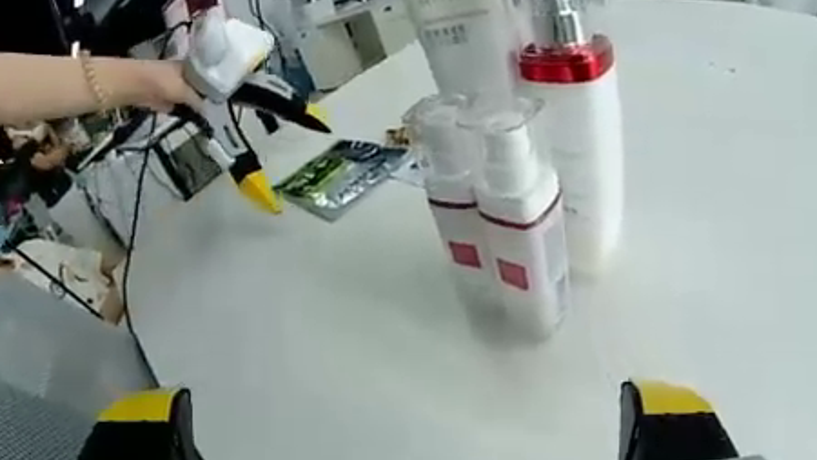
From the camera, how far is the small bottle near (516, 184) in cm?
13.4cm.

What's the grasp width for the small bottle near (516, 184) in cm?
3.2cm.

